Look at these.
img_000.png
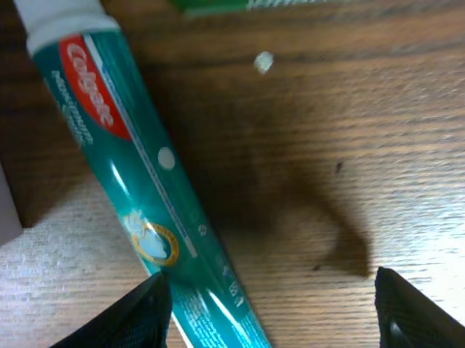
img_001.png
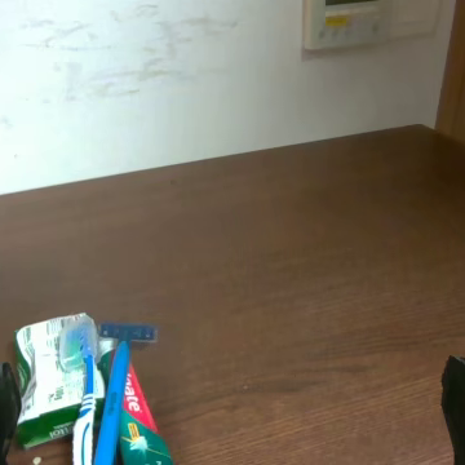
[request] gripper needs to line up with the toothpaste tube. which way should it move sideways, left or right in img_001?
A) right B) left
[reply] B
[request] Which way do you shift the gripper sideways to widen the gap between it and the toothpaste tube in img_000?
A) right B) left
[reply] A
